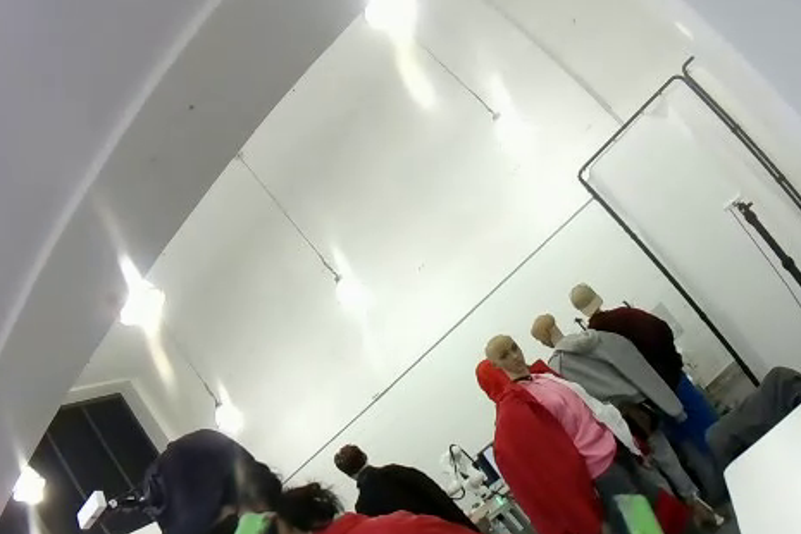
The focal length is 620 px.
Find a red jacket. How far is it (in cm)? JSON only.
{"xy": [541, 464], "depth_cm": 241.6}
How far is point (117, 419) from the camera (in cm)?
762.7
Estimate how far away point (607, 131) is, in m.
5.750
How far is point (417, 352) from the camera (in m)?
6.516
